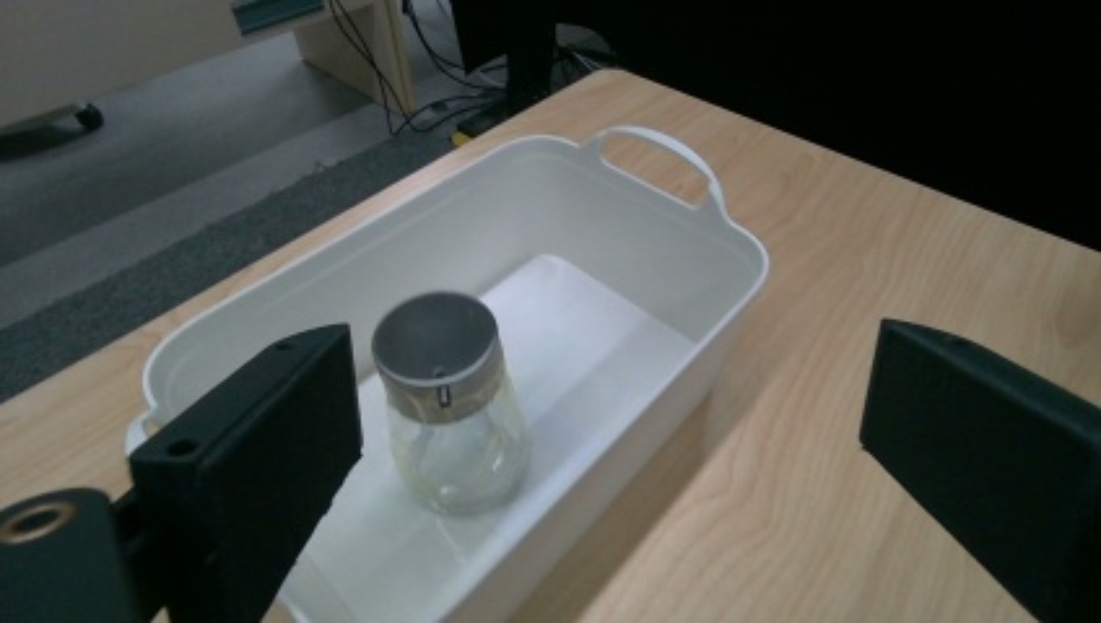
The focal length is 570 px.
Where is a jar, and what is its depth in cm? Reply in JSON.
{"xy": [455, 419], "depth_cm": 22.8}
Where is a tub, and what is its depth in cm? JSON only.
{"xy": [728, 276], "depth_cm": 30.9}
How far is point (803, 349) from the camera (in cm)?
36.0
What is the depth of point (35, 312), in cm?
123.0
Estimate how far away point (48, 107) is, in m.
1.12
